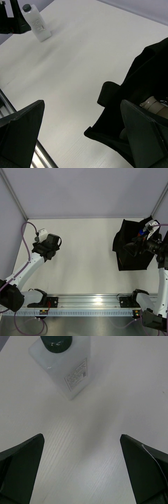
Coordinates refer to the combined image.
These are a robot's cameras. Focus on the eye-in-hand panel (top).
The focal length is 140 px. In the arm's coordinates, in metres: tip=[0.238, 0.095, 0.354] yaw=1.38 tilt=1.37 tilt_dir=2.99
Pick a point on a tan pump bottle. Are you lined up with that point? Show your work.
Tan pump bottle: pixel (166, 112)
Going straight down, the gripper lands at: (104, 140)
Offset right in the image ≈ 0.170 m
Offset up in the image ≈ 0.050 m
Image right, in the arm's axes = (cos(yaw), sin(yaw)) = (cos(1.38), sin(1.38)) = (0.190, 0.982)
Image up, in the arm's axes = (-sin(yaw), cos(yaw)) = (-0.982, 0.190)
Move = offset right × image right + offset up × image up = 0.170 × (0.190, 0.982) + 0.050 × (-0.982, 0.190) = (-0.017, 0.176) m
Goal = tip + move = (0.238, 0.095) + (-0.017, 0.176) = (0.221, 0.271) m
Length of the move = √((-0.017)² + 0.176²) = 0.177 m
Lined up (within 0.02 m)? 0.177 ≥ 0.02, so no
